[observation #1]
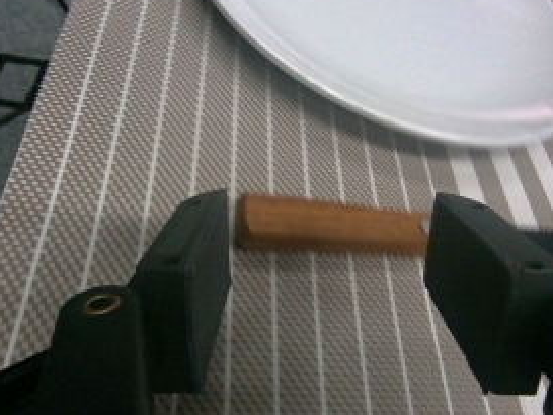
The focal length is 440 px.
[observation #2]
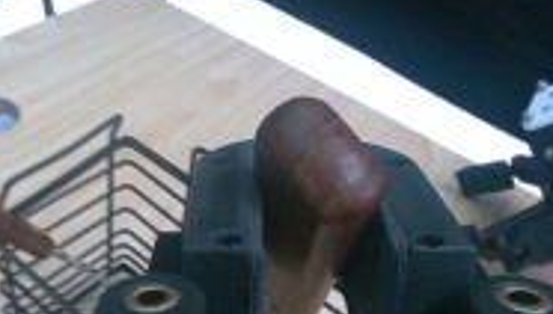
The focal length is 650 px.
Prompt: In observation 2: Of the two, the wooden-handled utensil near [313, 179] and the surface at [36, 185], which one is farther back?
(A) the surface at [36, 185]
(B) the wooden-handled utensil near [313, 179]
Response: (A) the surface at [36, 185]

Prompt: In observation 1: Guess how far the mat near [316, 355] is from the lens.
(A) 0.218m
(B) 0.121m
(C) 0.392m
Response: (B) 0.121m

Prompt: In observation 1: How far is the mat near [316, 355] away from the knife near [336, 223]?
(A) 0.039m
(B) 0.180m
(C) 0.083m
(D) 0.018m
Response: (A) 0.039m

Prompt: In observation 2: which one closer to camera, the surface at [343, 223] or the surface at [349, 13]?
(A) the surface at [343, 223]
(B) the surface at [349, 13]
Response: (A) the surface at [343, 223]

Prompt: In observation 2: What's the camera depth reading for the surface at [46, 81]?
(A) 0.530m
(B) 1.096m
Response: (A) 0.530m

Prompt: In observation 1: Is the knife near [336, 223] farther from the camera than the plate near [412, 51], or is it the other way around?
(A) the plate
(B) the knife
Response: (A) the plate

